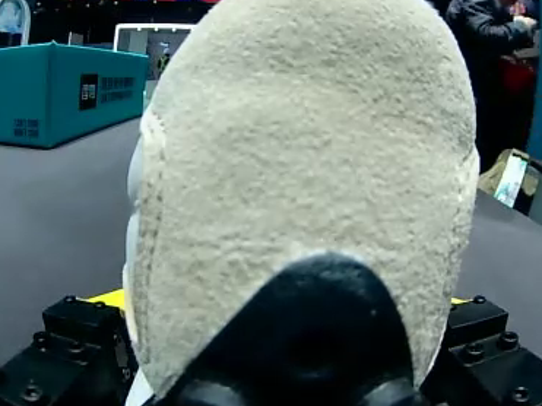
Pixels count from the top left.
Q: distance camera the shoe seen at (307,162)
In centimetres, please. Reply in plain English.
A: I'd estimate 4.3 cm.
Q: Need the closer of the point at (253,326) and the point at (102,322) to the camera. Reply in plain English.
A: The point at (253,326), it seems.
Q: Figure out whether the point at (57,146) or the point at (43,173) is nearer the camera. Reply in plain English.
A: The point at (43,173), it seems.
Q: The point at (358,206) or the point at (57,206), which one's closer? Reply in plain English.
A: Should be the point at (358,206).
